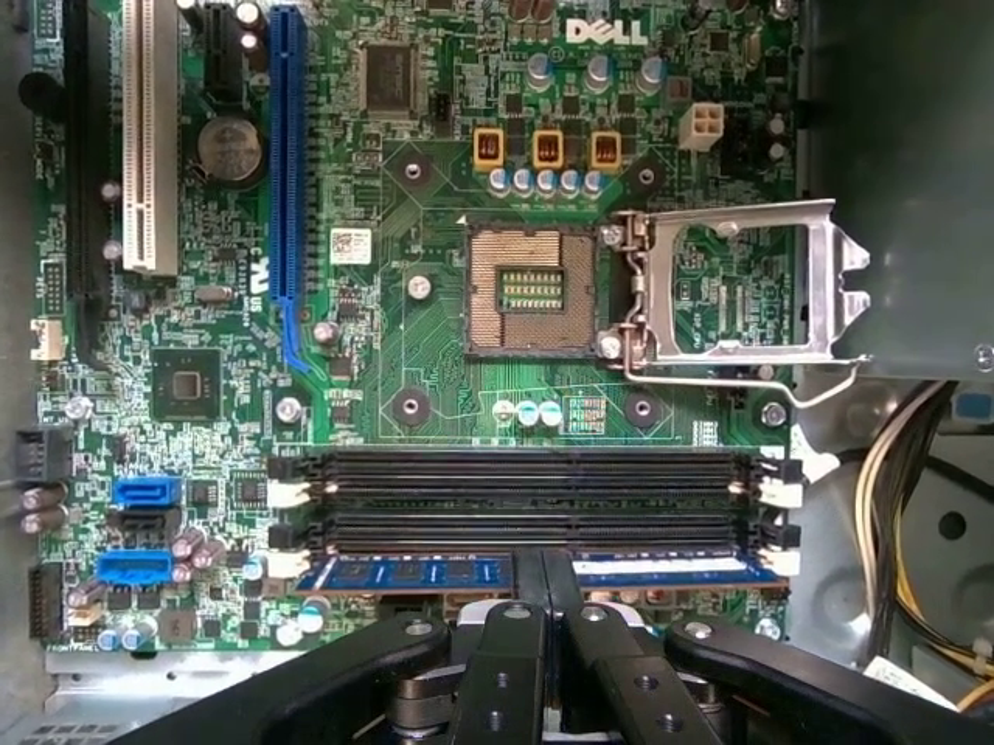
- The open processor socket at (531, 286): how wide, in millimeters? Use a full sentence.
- The real width of the open processor socket at (531, 286) is roughly 41 mm.
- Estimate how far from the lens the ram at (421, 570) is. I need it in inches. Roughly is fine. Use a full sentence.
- The depth of the ram at (421, 570) is 7 in.
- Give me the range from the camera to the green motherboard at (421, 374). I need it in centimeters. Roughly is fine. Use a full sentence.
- From where the picture was taken, the green motherboard at (421, 374) is about 20 cm away.
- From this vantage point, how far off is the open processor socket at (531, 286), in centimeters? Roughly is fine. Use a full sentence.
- The open processor socket at (531, 286) lies at roughly 20 cm from the camera.
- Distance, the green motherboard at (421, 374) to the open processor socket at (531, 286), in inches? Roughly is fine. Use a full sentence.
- In the real scene, the green motherboard at (421, 374) and the open processor socket at (531, 286) are separated by 2 in, point to point.
